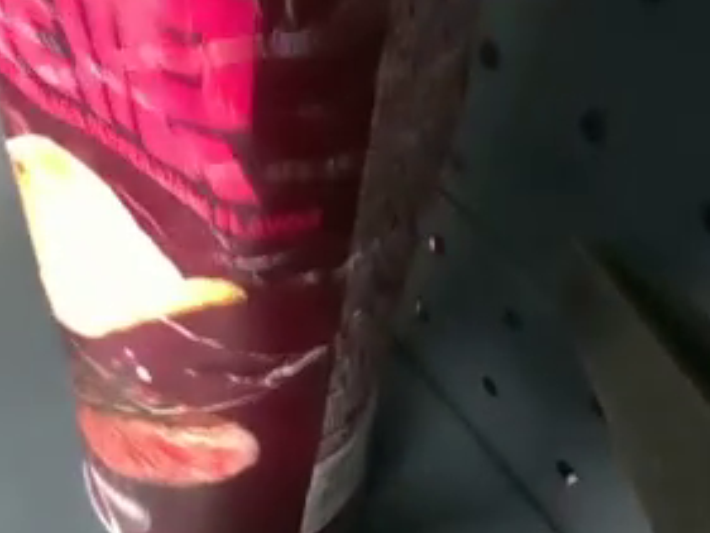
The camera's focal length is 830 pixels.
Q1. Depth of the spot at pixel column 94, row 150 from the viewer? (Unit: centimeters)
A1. Roughly 9.7 centimeters.

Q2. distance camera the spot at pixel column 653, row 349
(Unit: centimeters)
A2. It's roughly 10.6 centimeters from the lens.

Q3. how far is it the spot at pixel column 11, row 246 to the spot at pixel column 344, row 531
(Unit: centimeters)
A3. Roughly 13.2 centimeters.

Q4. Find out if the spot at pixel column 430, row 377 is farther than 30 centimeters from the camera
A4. no

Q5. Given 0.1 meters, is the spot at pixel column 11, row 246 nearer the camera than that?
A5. no

